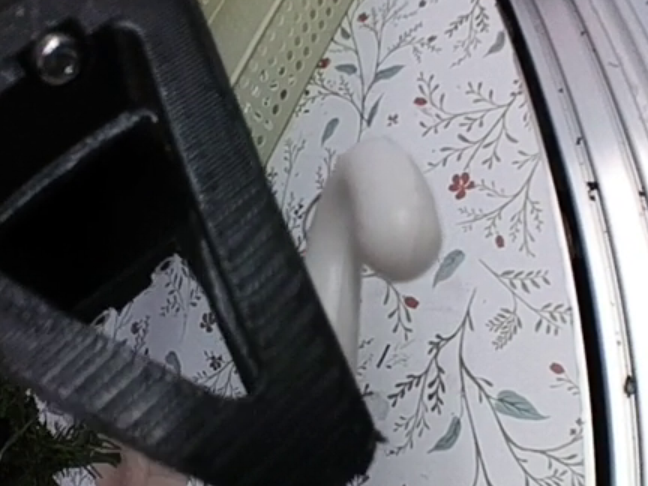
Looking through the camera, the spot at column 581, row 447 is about 25 centimeters away.
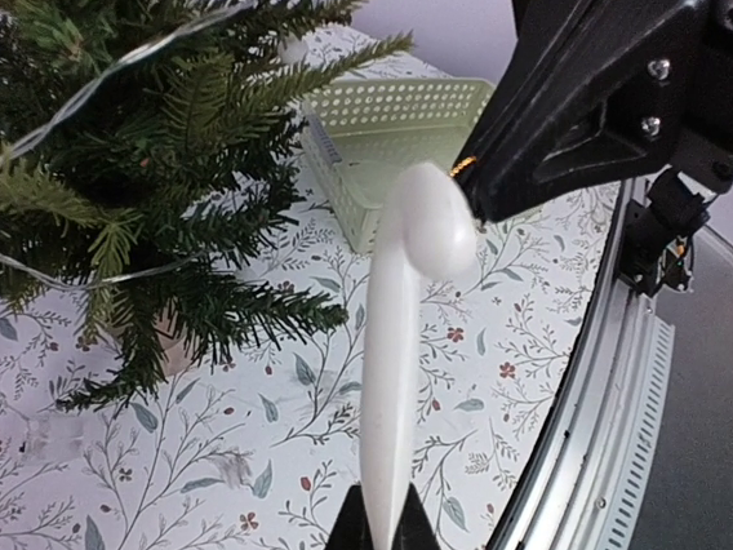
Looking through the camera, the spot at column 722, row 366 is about 47 centimeters away.
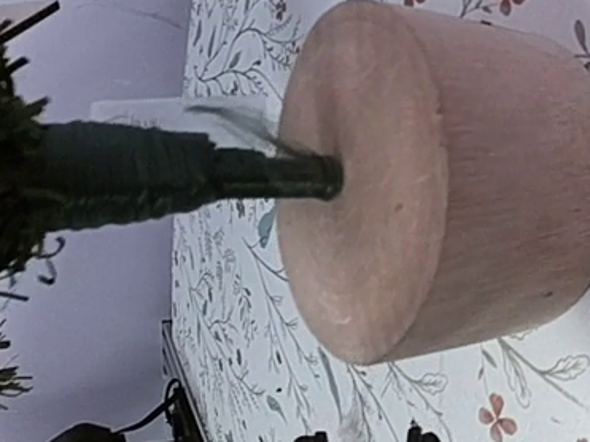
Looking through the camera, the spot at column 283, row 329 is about 28 centimeters away.
